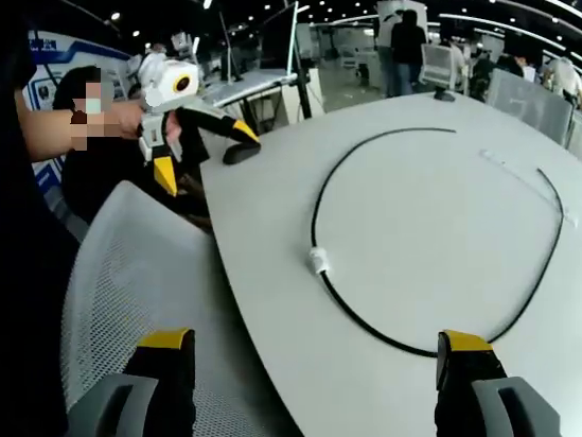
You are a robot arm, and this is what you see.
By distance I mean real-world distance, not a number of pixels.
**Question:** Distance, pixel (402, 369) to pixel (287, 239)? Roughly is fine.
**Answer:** about 21 centimetres

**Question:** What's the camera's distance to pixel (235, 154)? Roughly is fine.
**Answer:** about 48 centimetres

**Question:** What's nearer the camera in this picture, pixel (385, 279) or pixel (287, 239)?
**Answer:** pixel (385, 279)

